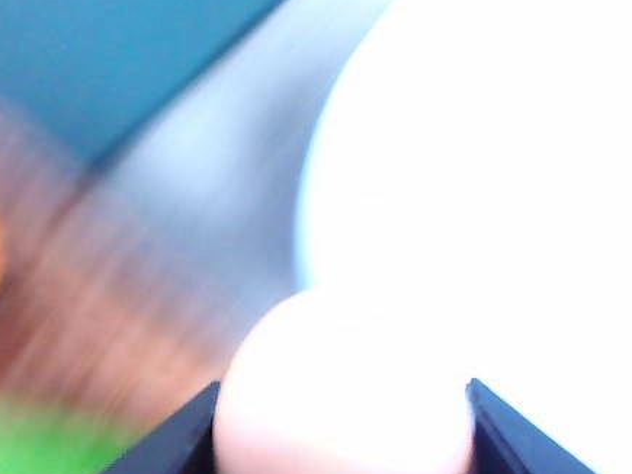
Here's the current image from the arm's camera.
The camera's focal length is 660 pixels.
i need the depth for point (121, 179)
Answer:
13.2 in.
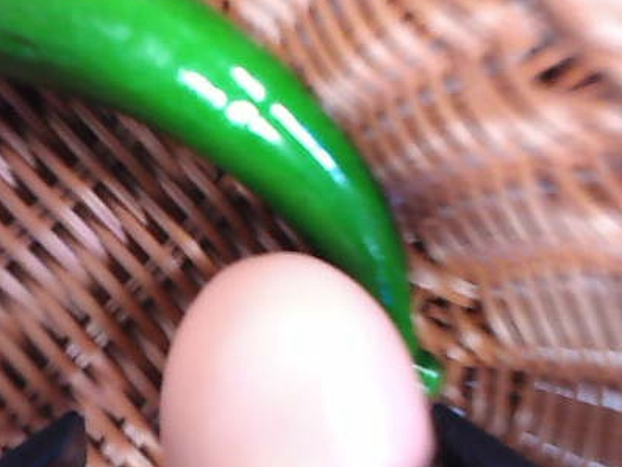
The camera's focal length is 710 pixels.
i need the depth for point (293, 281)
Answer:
4.4 in.
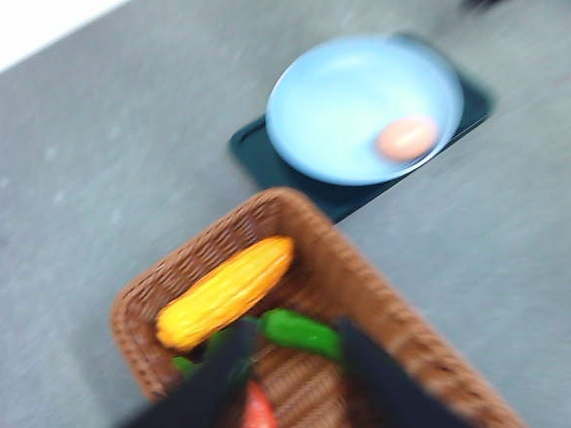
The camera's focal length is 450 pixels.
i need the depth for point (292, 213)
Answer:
16.0 in.
